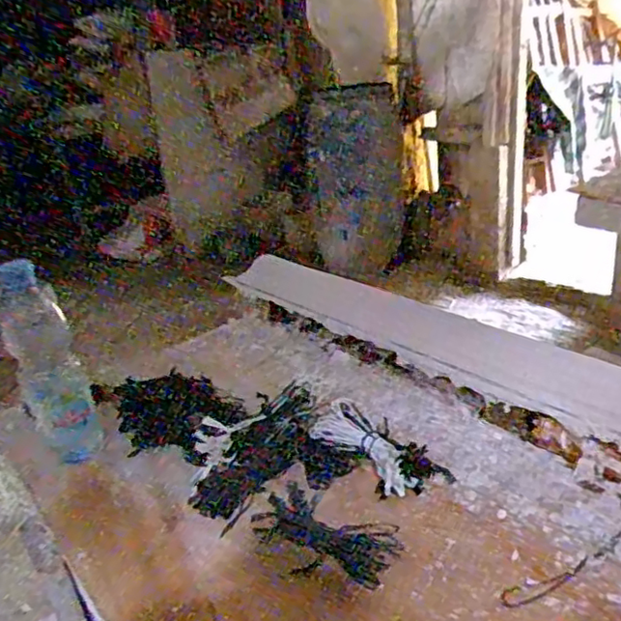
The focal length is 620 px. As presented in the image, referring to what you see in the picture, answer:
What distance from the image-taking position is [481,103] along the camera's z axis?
2504 mm

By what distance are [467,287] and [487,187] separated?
16.97 inches

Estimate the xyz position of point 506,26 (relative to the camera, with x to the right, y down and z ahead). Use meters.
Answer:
(0.755, -1.086, 2.401)

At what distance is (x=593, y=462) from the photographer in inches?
23.40

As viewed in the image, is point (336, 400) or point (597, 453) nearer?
point (597, 453)

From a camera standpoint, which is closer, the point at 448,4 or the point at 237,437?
the point at 237,437

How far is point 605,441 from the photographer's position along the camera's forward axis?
1.907ft

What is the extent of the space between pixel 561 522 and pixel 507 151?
2.280 metres

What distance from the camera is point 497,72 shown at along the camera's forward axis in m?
2.460

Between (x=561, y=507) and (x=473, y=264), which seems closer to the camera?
(x=561, y=507)

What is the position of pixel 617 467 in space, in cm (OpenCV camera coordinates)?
(29.5, 15.2, 57.5)

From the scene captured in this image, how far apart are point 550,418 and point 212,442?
0.352m

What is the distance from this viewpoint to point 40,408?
758mm

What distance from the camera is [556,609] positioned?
1.555 feet

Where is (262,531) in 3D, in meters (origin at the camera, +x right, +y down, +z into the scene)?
(-0.044, 0.204, 0.559)

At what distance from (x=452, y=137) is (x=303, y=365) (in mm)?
2076

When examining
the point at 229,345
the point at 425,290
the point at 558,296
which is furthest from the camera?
the point at 425,290

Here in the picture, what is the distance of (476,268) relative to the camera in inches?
106.80

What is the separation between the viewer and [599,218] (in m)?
1.448

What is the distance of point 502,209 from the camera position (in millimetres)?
2622

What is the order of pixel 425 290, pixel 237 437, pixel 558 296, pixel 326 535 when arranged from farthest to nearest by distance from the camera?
pixel 425 290
pixel 558 296
pixel 237 437
pixel 326 535

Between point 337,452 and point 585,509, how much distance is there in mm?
246

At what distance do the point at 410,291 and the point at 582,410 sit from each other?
2.262 metres
